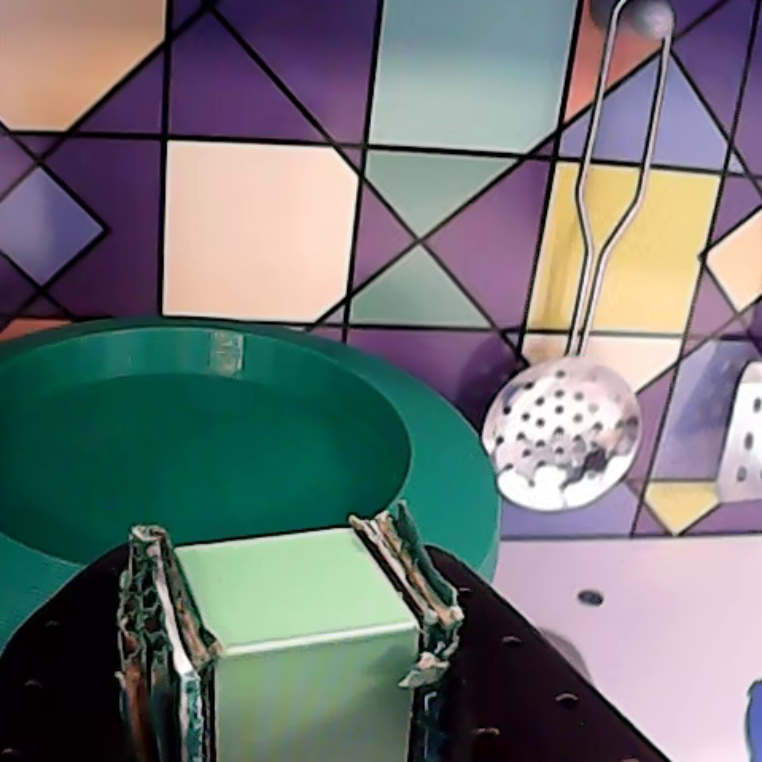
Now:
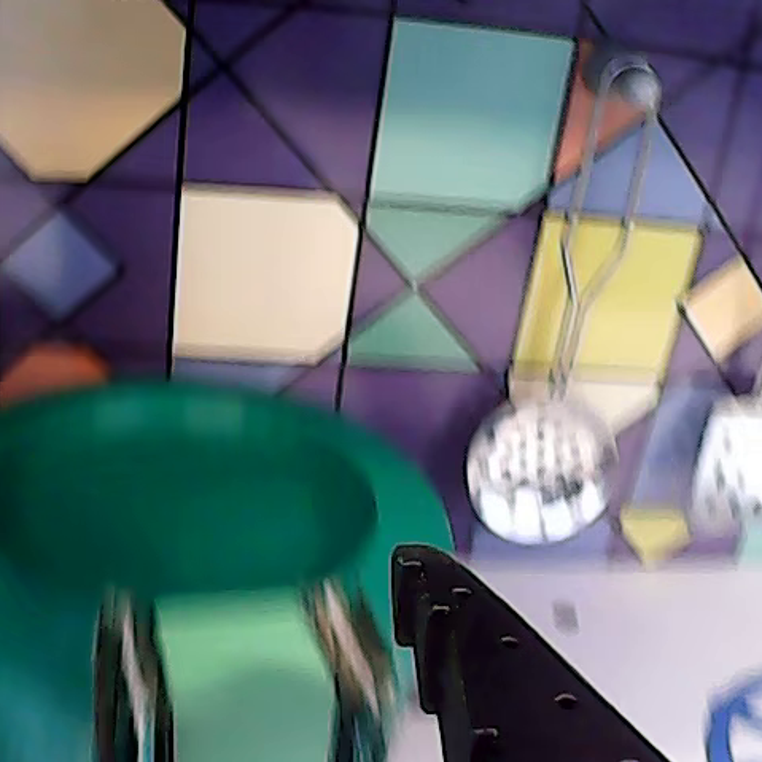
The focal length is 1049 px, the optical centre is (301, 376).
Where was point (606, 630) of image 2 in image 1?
[633, 601]
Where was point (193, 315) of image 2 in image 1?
[184, 280]
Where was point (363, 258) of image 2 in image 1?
[363, 210]
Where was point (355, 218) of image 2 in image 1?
[354, 167]
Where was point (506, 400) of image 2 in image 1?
[520, 357]
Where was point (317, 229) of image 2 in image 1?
[313, 178]
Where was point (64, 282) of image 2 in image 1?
[47, 241]
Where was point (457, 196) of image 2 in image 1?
[461, 140]
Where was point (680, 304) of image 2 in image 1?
[702, 258]
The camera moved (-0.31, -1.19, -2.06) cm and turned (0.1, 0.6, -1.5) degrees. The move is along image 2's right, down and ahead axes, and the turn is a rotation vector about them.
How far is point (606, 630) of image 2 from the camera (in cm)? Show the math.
In image 1: (633, 601)
Lens distortion: too large to triangulate
Estimated depth ≈ 38.3 cm
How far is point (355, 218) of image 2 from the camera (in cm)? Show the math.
In image 1: (354, 167)
Lens distortion: small
With the camera's turn undone = (354, 167) rotated by (-0.1, -0.6, 1.5) degrees = (348, 170)
Disparity in y = 170 - 218 = -48 px
Pixels from centre = 170 - 376 = -206 px
Depth = (focal length × move down - pixels from centre × move ahead) / disparity = (1049 × (-1.19) - (-206) × (-2.06)) / (-48) = (-1248.31 - 424.36) / (-48) = -1672.67 / (-48) = 34.8 cm
